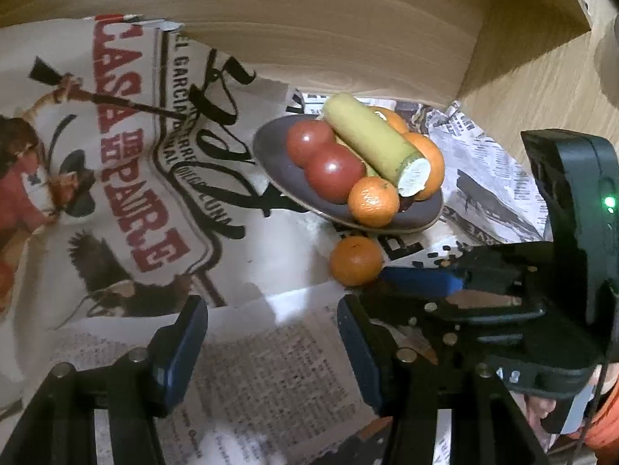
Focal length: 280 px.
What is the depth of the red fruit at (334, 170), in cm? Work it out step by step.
Real size ≈ 4.2 cm
Edges: (318, 195), (349, 149)
Apparent size = √((349 - 318)² + (195 - 149)²) = 55 px
Depth = focal length · real size / apparent size = 280 · 4.2 / 55 = 21.4 cm
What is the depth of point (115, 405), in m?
0.052
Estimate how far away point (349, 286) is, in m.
0.178
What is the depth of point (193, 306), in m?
0.106
